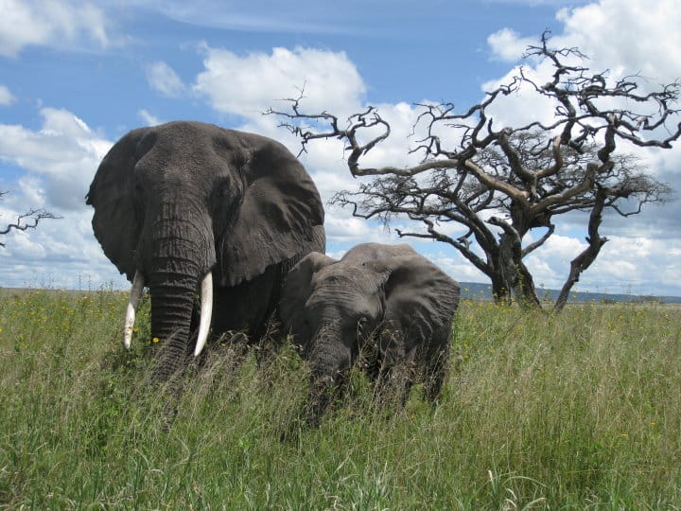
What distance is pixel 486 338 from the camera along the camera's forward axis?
11.0 m

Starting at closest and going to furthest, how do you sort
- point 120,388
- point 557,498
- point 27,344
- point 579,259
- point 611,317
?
1. point 557,498
2. point 120,388
3. point 27,344
4. point 611,317
5. point 579,259

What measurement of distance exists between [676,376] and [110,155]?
6552 millimetres

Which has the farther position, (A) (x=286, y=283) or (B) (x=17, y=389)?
(A) (x=286, y=283)

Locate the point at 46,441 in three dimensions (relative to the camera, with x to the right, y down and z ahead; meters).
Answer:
(-1.88, 1.19, 4.86)

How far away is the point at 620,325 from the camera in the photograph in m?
12.9

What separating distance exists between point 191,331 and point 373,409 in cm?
269

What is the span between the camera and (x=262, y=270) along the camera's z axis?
8.27m

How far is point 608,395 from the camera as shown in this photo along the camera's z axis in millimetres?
6418

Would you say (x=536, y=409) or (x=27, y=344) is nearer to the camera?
(x=536, y=409)

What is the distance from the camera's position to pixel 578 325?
1234cm

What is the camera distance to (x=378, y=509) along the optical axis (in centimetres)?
395

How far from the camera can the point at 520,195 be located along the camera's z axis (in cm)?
2131

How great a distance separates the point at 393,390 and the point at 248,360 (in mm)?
2138

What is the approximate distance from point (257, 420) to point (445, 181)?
1890cm

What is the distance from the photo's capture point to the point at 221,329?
841cm

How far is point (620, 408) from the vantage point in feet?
21.1

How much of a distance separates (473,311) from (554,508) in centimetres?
921

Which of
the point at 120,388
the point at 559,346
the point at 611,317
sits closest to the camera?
the point at 120,388

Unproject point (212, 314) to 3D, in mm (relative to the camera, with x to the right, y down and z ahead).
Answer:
(-1418, 654, 8398)

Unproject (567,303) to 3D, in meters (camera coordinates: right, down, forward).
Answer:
(5.53, 1.16, 18.47)

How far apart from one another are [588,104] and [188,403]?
1716cm

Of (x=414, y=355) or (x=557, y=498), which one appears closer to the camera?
(x=557, y=498)
